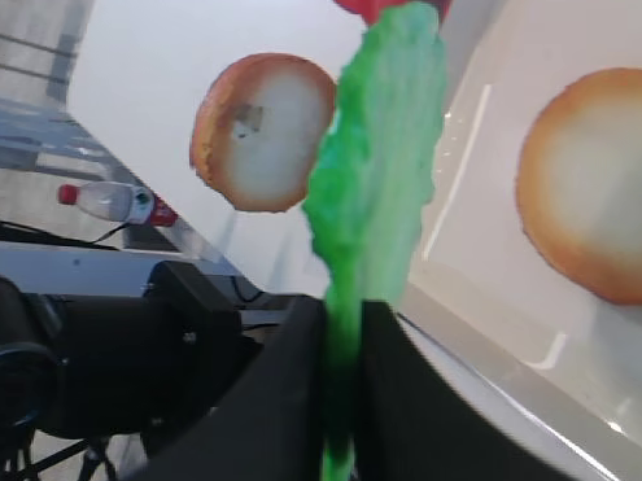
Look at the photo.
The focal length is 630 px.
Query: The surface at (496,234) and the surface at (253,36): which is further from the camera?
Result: The surface at (253,36)
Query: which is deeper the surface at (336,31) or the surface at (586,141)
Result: The surface at (336,31)
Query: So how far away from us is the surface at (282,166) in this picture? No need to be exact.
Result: 36 cm
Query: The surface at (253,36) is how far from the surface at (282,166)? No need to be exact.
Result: 16 cm
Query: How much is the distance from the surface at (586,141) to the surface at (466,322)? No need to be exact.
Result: 11 cm
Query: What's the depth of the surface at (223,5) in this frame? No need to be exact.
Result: 50 cm
